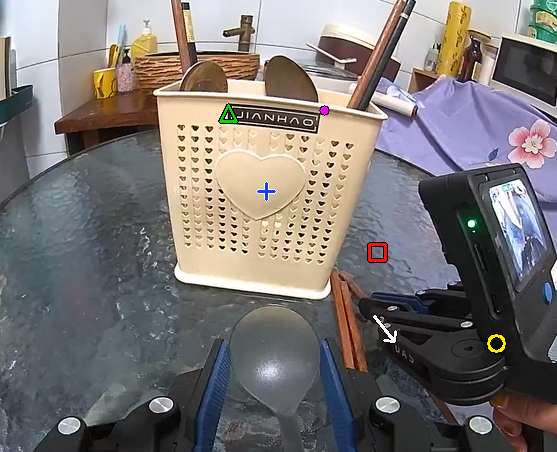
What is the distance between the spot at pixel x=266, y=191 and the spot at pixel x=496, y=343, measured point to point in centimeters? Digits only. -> 15.6
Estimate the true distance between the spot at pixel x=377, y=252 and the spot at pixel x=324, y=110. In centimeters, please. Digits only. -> 19.8
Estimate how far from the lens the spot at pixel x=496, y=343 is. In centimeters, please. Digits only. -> 9.9
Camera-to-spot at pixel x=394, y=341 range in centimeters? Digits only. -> 15.0
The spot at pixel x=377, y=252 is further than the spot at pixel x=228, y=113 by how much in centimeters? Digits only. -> 15.2
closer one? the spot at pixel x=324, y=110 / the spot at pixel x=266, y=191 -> spot at pixel x=324, y=110
